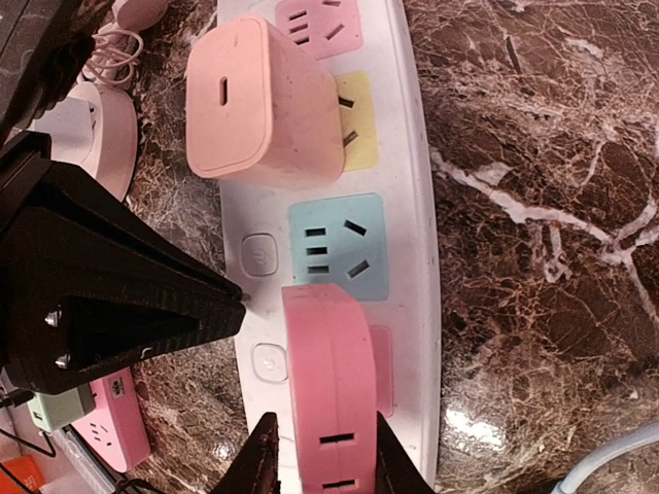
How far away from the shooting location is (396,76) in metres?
0.10

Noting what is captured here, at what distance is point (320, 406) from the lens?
0.231ft

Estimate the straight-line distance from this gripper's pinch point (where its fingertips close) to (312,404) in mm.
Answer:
30

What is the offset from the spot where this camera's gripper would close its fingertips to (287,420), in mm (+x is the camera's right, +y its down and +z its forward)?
(-13, 16, 35)

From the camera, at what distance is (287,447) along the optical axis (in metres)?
0.13

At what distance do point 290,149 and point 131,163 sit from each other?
16.7 cm

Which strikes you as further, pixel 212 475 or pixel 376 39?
pixel 212 475

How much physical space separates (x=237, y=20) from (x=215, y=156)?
0.123ft

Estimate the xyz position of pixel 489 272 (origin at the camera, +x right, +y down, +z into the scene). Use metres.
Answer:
(0.063, 0.009, 0.121)

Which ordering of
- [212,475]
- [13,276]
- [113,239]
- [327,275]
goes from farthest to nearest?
[212,475], [327,275], [113,239], [13,276]

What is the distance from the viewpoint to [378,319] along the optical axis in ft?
0.36

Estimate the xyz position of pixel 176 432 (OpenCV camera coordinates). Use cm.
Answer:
(-10.0, 12.9, 21.0)

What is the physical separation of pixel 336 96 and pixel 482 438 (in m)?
0.15

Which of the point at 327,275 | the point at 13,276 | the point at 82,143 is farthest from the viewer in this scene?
the point at 82,143

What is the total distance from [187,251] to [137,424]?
0.15 meters

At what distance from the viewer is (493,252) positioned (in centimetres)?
12.0

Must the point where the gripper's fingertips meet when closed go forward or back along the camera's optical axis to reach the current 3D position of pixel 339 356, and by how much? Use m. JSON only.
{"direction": "back", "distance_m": 0.020}

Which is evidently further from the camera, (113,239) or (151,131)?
(151,131)

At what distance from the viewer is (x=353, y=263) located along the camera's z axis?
0.368ft

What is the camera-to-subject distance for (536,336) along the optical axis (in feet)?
0.37

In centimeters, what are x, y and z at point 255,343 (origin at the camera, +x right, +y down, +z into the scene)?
(-2.5, 3.7, 13.2)

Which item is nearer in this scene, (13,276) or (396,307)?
(13,276)

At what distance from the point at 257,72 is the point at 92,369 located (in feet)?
0.34

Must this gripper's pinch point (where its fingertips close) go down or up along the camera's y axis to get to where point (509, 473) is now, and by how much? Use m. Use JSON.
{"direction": "down", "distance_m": 0.048}

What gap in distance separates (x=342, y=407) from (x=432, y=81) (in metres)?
0.12

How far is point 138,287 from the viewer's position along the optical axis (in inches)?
3.54

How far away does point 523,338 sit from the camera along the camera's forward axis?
11.6 centimetres
